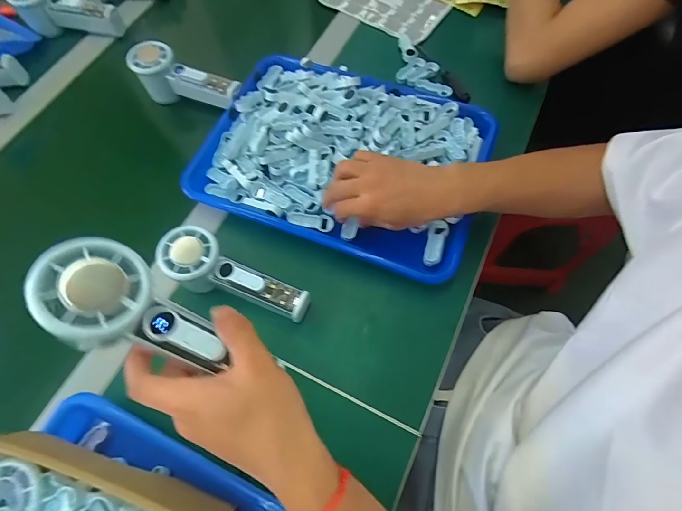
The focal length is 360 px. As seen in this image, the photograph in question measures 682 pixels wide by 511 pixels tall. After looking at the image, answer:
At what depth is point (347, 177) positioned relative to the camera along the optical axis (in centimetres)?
36.7

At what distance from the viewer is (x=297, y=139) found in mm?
419

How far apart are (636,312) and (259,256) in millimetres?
361

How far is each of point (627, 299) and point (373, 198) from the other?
225 millimetres

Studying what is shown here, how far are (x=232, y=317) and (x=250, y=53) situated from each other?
1.08 meters

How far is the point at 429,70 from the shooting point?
502 mm

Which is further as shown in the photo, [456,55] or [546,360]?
[456,55]

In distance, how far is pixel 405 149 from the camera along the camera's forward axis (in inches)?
16.72

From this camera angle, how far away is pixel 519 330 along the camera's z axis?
0.44 meters

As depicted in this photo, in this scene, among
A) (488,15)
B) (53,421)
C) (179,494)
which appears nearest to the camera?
(179,494)

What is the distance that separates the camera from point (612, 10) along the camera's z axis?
16.67 inches

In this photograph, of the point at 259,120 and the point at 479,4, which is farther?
the point at 479,4

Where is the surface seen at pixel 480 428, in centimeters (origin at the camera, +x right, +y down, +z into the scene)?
(14.0, 17.3, 35.6)

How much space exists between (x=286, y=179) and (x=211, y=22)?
0.80 meters

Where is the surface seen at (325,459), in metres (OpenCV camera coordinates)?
(-0.010, 0.124, 0.216)

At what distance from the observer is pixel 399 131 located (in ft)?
1.43

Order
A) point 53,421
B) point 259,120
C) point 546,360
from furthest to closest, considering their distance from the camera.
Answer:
point 259,120 → point 546,360 → point 53,421

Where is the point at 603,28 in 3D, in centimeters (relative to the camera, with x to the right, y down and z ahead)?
(32.7, -28.4, 44.3)

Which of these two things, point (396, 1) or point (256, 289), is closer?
point (256, 289)

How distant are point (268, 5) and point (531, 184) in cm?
88.7

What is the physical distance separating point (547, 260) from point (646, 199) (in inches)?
29.91

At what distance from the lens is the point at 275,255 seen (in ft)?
1.39

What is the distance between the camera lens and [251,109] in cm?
45.0
